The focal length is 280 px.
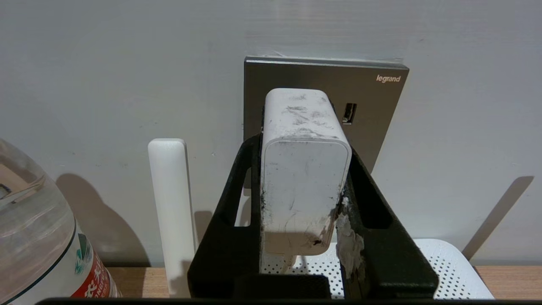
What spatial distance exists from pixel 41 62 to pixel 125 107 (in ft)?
0.15

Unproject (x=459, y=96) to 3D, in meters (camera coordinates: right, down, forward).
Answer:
(0.111, -0.036, 0.161)

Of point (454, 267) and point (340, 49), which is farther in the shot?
point (454, 267)

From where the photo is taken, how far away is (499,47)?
5.72 inches

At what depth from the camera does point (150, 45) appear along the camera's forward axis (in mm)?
140

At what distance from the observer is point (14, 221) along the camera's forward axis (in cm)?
11.1

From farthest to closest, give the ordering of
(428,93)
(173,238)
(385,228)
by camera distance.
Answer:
(428,93) > (173,238) > (385,228)

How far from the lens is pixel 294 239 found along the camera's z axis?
10.9 cm

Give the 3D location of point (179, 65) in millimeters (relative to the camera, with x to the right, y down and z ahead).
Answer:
(-49, -49, 146)

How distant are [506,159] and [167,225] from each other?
0.22m

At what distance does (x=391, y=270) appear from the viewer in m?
0.07

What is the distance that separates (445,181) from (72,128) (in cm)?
25.6

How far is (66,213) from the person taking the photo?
0.13 metres

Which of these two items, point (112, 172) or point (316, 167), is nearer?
point (316, 167)

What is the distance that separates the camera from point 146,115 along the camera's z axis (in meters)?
0.16

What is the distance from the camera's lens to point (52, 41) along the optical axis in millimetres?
138

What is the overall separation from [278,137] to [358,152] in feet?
0.33
